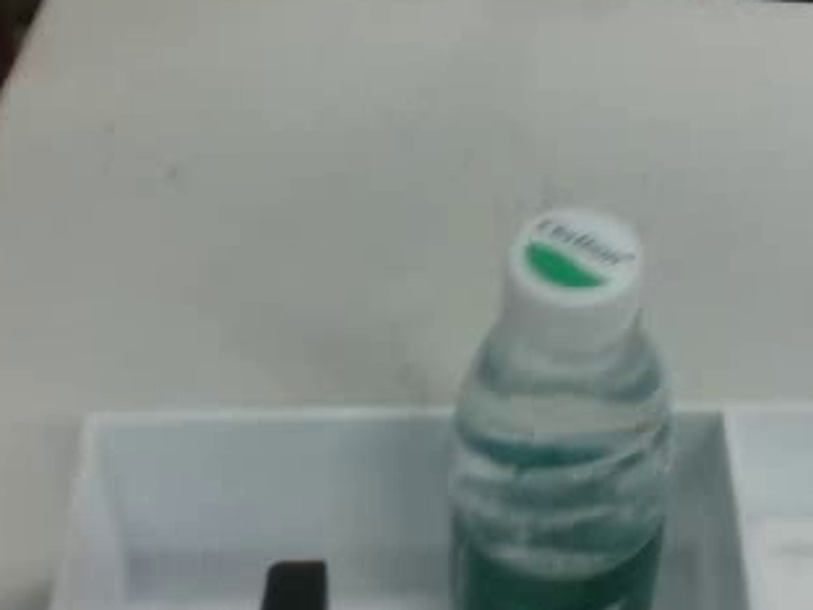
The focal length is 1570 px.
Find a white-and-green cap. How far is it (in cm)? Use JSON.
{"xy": [577, 261], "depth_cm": 36.4}
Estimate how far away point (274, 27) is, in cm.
72.1
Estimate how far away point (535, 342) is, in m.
0.373
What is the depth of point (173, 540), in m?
0.523
